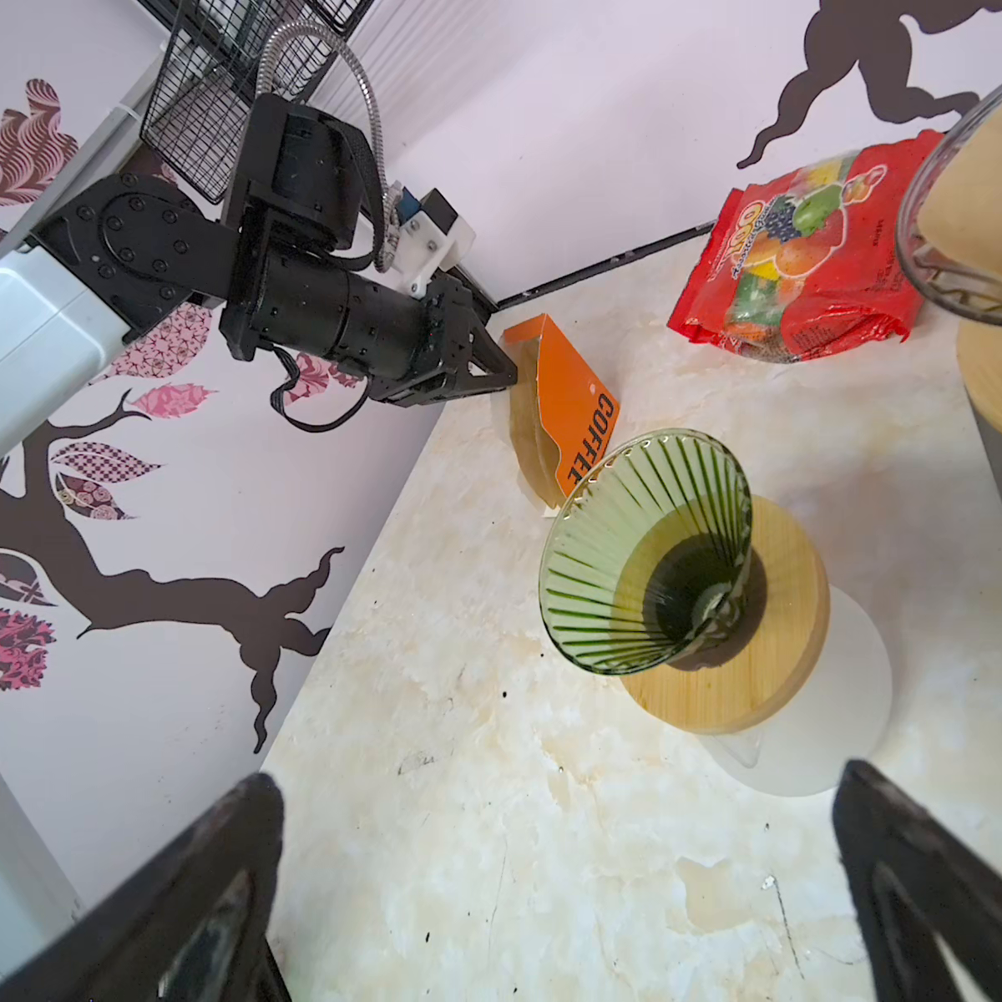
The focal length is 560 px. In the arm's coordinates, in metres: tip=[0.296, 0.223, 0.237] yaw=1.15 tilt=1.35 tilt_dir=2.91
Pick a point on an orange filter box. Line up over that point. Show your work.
Orange filter box: at (564, 408)
Going straight down, the gripper lands at: (933, 962)
Offset right in the picture: about -0.106 m
Offset up in the picture: about 0.336 m
Picture right, in the arm's axes = (cos(yaw), sin(yaw)) = (cos(1.15), sin(1.15)) = (0.408, 0.913)
Picture up, in the arm's axes = (-sin(yaw), cos(yaw)) = (-0.913, 0.408)
Move = offset right * picture right + offset up * picture up = -0.106 * (0.408, 0.913) + 0.336 * (-0.913, 0.408) = (-0.350, 0.040) m
Target = tip + move = (0.296, 0.223) + (-0.350, 0.040) = (-0.054, 0.263) m
Length of the move = sqrt((-0.350)^2 + 0.040^2) = 0.352 m
Lined up before the move (within 0.02 m)? 0.352 >= 0.02, so no
